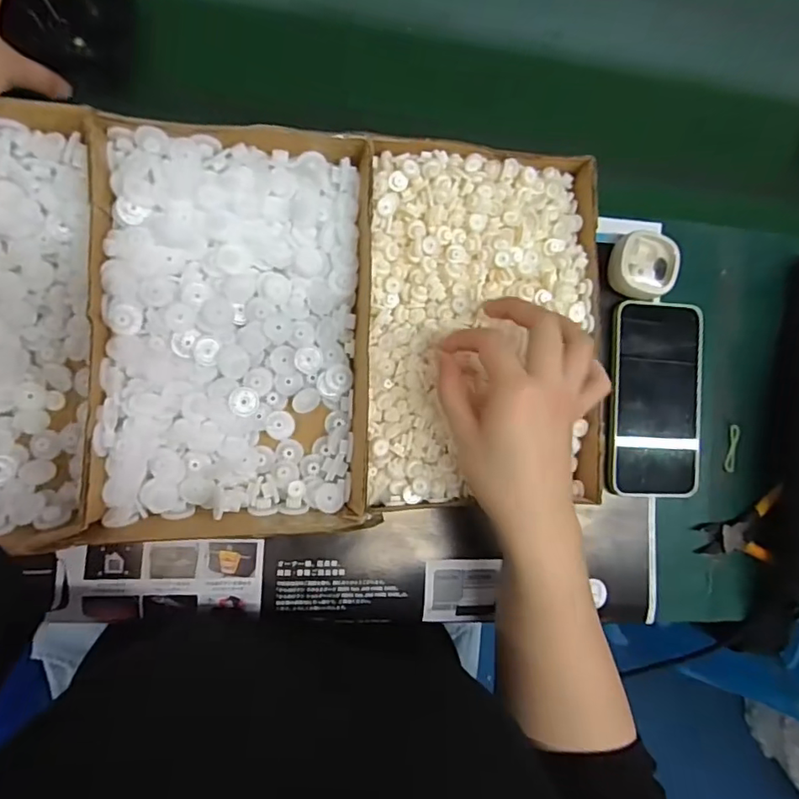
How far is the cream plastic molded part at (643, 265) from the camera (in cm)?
44.2
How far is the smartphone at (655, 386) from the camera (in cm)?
45.8
